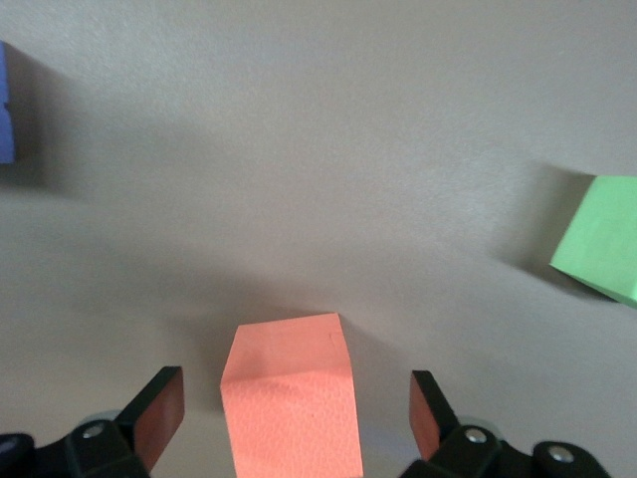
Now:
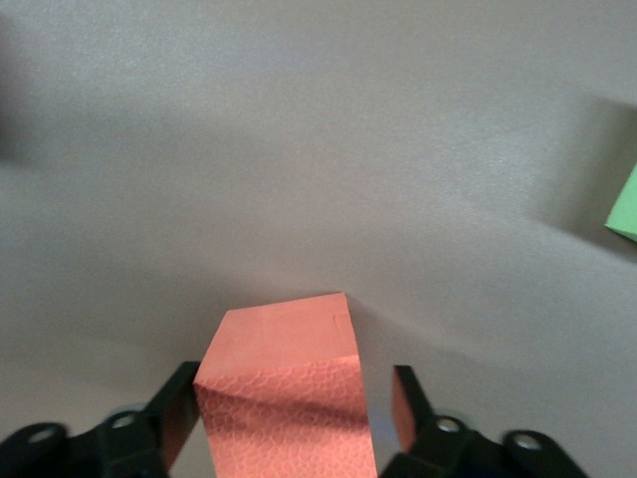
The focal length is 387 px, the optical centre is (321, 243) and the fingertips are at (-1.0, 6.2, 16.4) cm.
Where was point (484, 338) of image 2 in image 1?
[452, 353]
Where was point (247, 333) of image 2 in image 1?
[258, 345]
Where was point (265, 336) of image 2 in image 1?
[273, 348]
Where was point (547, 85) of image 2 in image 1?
[506, 152]
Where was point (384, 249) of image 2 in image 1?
[371, 277]
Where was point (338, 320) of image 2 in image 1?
[334, 337]
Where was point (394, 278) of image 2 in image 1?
[379, 301]
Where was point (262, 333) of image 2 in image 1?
[270, 345]
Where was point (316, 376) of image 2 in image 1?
[318, 382]
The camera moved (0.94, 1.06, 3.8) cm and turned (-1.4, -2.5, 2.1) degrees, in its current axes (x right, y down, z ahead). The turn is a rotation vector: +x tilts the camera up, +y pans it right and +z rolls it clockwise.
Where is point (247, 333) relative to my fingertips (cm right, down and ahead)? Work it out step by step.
Match in image 1: (258, 345)
Lens distortion: small
Without the rotation = (258, 345) rotated by (1.4, 2.5, -2.1) degrees = (279, 336)
Disparity in x = 279 - 247 = 32 px
Pixels from centre = 279 - 321 = -42 px
Depth = (focal length * move right - pixels from centre * move ahead) / disparity = (387 * 0.94 - (-42) * 3.8) / 32 = (363.78 - (-159.6)) / 32 = 523.38 / 32 = 16.4 cm
Right of the camera = (x - centre x) * depth / focal length = (247 - 321) * 16.4 / 387 = -3.1 cm
Down from the camera = (y - centre y) * depth / focal length = (333 - 243) * 16.4 / 387 = 3.8 cm
Offset = (right, down, depth) - fingertips = (-3.1, 3.8, 16.4) - (-1.0, 6.2, 16.4) = (-2.1, -2.4, 0.0) cm
Between the fingers? no
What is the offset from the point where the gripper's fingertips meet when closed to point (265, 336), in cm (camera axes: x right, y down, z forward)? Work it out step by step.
Match in image 1: (273, 348)
Lens distortion: small
Without the rotation = (273, 348) rotated by (1.4, 2.5, -2.1) degrees = (294, 339)
Disparity in x = 294 - 265 = 29 px
Pixels from centre = 294 - 321 = -27 px
Depth = (focal length * move right - pixels from centre * move ahead) / disparity = (387 * 0.94 - (-27) * 3.8) / 29 = (363.78 - (-102.6)) / 29 = 466.38 / 29 = 16.1 cm
Right of the camera = (x - centre x) * depth / focal length = (265 - 321) * 16.1 / 387 = -2.3 cm
Down from the camera = (y - centre y) * depth / focal length = (336 - 243) * 16.1 / 387 = 3.9 cm
Offset = (right, down, depth) - fingertips = (-2.3, 3.9, 16.1) - (-1.0, 6.2, 16.4) = (-1.3, -2.3, -0.3) cm
Between the fingers? no
